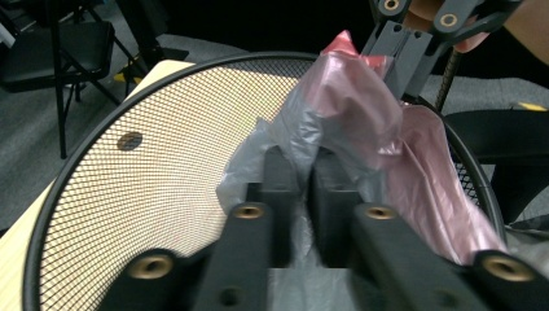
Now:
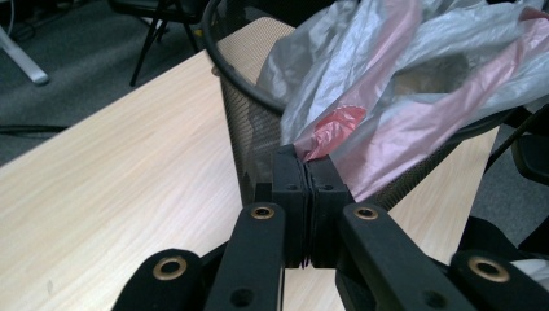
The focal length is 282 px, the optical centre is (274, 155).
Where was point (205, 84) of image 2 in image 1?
[113, 166]
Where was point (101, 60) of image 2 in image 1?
[21, 141]
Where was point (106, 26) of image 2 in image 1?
[15, 102]
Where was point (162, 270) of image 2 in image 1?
on the gripper
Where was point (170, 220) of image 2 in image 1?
out of view
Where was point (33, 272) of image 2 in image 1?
out of view
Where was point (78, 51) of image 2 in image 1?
out of view
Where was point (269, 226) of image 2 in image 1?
on the gripper
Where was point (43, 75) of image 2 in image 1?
out of view
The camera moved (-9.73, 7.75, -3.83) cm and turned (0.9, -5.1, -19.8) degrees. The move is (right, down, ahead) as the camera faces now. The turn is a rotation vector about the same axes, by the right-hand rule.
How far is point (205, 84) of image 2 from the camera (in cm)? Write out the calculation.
Match in image 1: (113, 166)
Lens distortion: small
Without the rotation = (113, 166) rotated by (-0.9, 5.1, 19.8) degrees = (149, 121)
Parallax in x = 149 - 205 = -56 px
Pixels from centre = 149 - 274 = -125 px
Depth = (focal length * move right - pixels from centre * move ahead) / parallax = (282 * (-9.73) - (-125) * (-3.83)) / (-56) = (-2743.86 - 478.75) / (-56) = -3222.61 / (-56) = 57.5 cm
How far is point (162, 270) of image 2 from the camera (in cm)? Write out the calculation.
Match in image 1: it moves with the camera, so can't triangulate
Estimated depth ~ 5.9 cm
